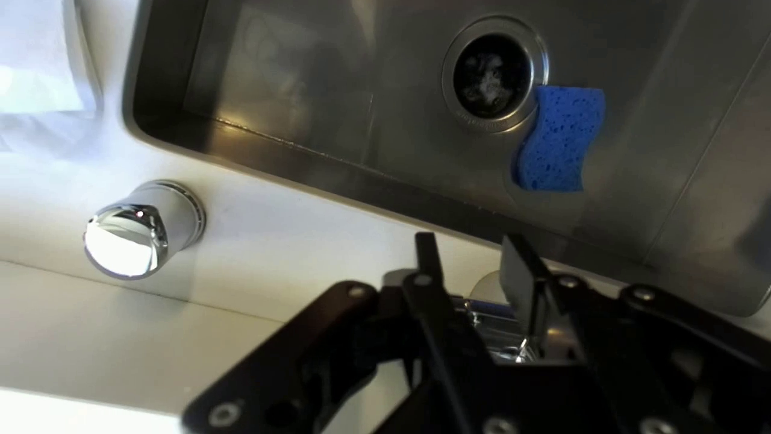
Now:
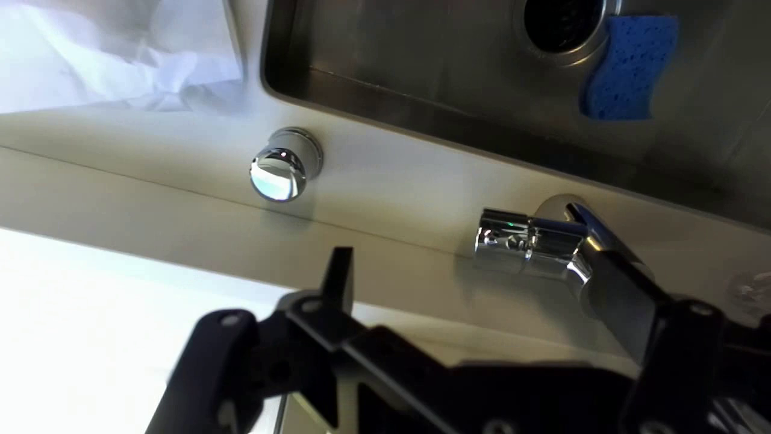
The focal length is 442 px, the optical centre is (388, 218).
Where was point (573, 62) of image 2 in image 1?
[504, 130]
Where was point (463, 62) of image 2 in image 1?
[389, 123]
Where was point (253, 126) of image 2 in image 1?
[110, 176]
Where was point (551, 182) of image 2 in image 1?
[487, 257]
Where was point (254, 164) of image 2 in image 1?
[92, 225]
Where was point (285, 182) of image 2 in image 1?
[143, 252]
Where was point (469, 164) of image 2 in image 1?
[392, 233]
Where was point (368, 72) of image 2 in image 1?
[282, 126]
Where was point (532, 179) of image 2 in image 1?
[466, 253]
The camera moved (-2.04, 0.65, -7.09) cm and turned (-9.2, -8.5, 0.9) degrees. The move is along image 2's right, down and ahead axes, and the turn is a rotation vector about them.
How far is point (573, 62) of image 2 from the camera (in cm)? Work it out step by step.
In image 1: (504, 130)
Lens distortion: small
With the camera's turn undone = (504, 130) rotated by (9.2, 8.5, -0.9) degrees = (583, 43)
Parallax in y = 43 - 62 = -19 px
Pixels from centre = 43 - 218 = -175 px
Depth = (focal length * move down - pixels from centre * move ahead) / parallax = (442 * 0.65 - (-175) * (-7.09)) / (-19) = (287.3 - 1240.75) / (-19) = -953.45 / (-19) = 50.2 cm
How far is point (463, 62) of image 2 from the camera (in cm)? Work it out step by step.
In image 1: (389, 123)
Lens distortion: small
With the camera's turn undone = (389, 123) rotated by (9.2, 8.5, -0.9) degrees = (455, 43)
Parallax in y = 43 - 62 = -19 px
Pixels from centre = 43 - 218 = -175 px
Depth = (focal length * move down - pixels from centre * move ahead) / parallax = (442 * 0.65 - (-175) * (-7.09)) / (-19) = (287.3 - 1240.75) / (-19) = -953.45 / (-19) = 50.2 cm
